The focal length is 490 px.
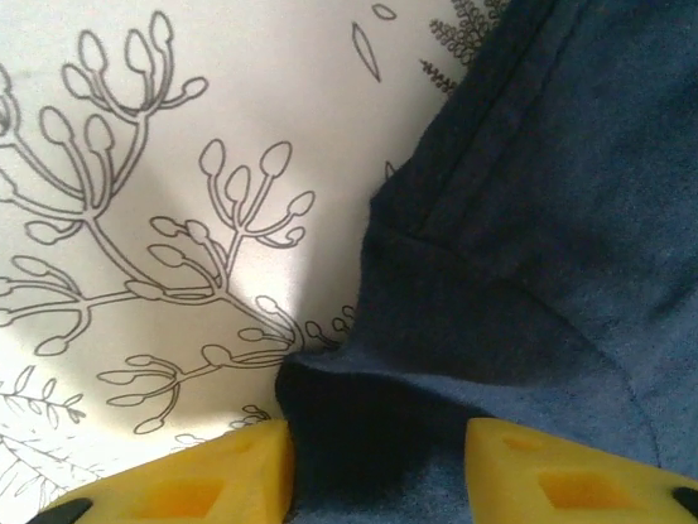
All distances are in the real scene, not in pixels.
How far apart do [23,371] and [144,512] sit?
33mm

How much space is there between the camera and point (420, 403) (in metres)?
0.097

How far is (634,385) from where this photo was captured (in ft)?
0.359

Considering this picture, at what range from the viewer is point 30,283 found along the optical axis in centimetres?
7.6

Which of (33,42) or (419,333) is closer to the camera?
(33,42)

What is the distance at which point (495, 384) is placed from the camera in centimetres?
9.6

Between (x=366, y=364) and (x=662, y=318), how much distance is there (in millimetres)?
66

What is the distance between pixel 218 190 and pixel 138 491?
0.044 metres

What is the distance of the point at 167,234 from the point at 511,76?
61 mm

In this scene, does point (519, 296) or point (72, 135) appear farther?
point (519, 296)

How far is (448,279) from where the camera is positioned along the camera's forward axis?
8.7 centimetres

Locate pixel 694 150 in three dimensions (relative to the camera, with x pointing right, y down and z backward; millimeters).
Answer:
(67, -22, -91)

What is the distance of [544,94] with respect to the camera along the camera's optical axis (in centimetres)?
7.9

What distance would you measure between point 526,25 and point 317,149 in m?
0.038

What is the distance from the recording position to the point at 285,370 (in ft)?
0.315

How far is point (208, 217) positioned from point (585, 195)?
67 millimetres

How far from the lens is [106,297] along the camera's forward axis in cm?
8.0

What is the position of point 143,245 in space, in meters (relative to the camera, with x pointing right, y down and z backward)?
(-0.032, -0.003, -0.078)

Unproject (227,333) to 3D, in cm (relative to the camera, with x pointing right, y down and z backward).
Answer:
(-2.2, 1.3, -9.0)

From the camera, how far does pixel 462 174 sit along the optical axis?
0.081 m
